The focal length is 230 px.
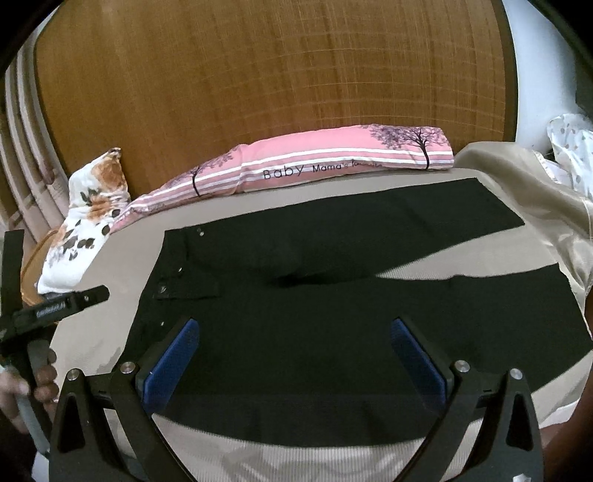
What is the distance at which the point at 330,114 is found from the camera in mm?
564

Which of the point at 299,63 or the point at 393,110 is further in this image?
the point at 393,110

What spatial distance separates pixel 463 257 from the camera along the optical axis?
28.9 centimetres

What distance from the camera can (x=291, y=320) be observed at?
27.4 centimetres

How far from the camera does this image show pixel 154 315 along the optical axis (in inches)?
12.07

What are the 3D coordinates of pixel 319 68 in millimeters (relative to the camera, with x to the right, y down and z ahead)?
(66, -492, 467)

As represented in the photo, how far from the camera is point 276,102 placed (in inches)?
21.63

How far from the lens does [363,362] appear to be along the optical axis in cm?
21.9

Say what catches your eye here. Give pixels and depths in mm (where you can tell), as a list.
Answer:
- floral pillow [89,208]
- pink striped bolster [334,163]: 480 mm
- woven headboard [259,74]: 488 mm
- cream blanket [519,178]

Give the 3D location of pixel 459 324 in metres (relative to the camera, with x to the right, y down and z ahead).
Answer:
(0.199, 0.089, 0.215)

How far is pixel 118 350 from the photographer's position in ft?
0.917

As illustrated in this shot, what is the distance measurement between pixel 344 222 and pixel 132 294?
44.0 cm

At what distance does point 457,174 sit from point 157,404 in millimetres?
669

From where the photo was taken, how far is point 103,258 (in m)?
0.515

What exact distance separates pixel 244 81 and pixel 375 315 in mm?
653

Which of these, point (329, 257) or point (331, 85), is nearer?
point (329, 257)

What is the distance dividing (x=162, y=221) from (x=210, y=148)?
0.284m

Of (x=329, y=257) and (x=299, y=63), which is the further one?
(x=299, y=63)
